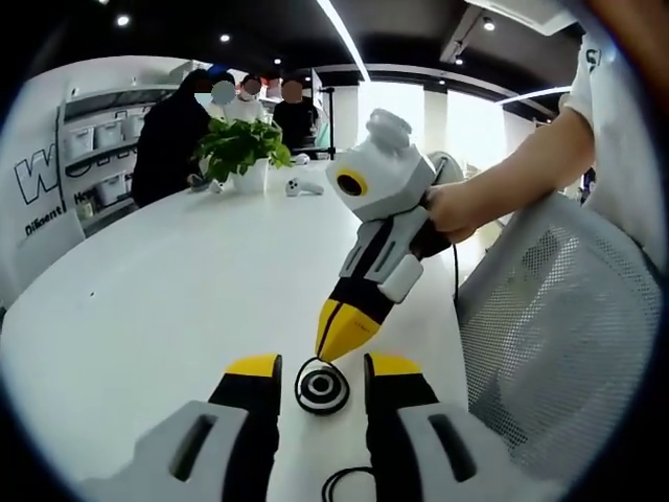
Give an estimate of the distance between the surface at (x=245, y=354) and the surface at (x=275, y=81). Report lengths in m. Answer in a sentence.
Answer:
My estimate is 5.251 meters.
What distance is the surface at (x=275, y=81) from the camera at? Report lengths in m. Tell me briefly.
Answer:
Around 3.594 meters.
Checking: how far is the surface at (x=273, y=382) from my camera right now? Report lengths in m. Tell me briefly.
Answer:
0.078 meters, roughly.
Is the surface at (x=500, y=302) set back farther from the camera than the surface at (x=450, y=418)?
Answer:
Yep.
Estimate the distance between the camera and the surface at (x=231, y=374). Report lengths in m. Answer in a sentence.
Answer:
It's roughly 0.078 meters from the lens.
Compute the depth of the surface at (x=437, y=315) in camera coordinates. Report lengths in m. Tell me briefly.
Answer:
Close to 0.238 meters.
depth from camera for the surface at (x=245, y=354)
Report lengths in m. Answer in a sentence.
Answer:
It's about 0.193 meters away.
